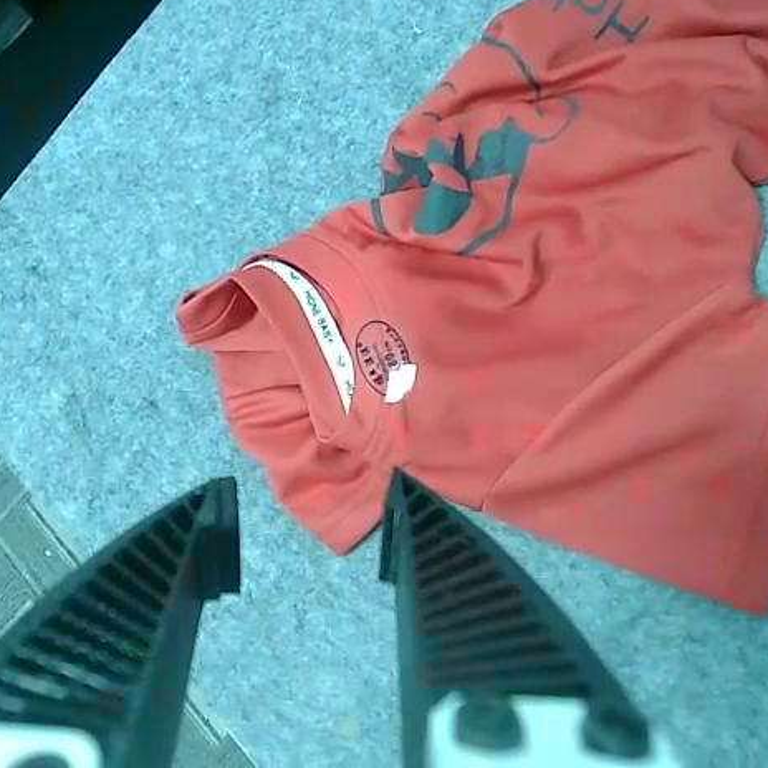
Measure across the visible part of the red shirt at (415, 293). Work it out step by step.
Physical size ~ 22.4 cm
Edge pixels: (191, 293), (758, 293)
Size in pixels = 758 - 191 = 567 px
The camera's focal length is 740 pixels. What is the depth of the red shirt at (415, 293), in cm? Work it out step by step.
Depth = focal length * physical size / size in pixels = 740 * 22.4 / 567 = 29.2 cm
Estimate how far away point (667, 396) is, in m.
0.283
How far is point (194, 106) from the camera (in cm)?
39.2
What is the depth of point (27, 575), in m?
1.155
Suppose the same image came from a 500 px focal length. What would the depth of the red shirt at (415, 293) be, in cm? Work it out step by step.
Depth = focal length * physical size / size in pixels = 500 * 22.4 / 567 = 19.8 cm
